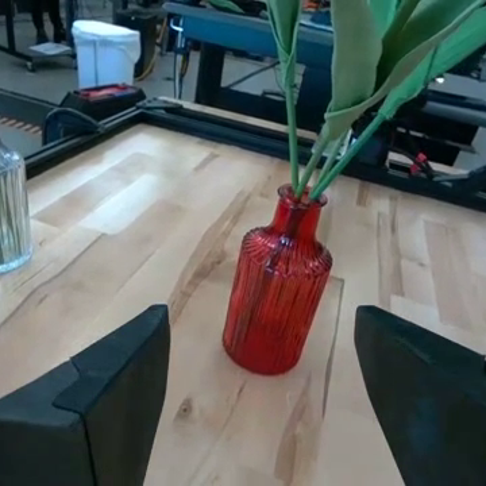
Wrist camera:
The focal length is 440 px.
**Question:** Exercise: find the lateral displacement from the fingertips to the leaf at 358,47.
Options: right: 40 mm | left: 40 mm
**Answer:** right: 40 mm

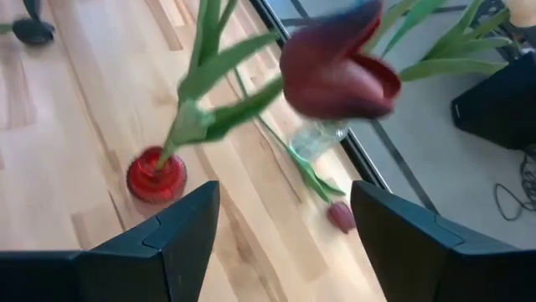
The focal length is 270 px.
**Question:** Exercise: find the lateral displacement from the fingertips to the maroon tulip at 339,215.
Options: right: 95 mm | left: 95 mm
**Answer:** right: 95 mm

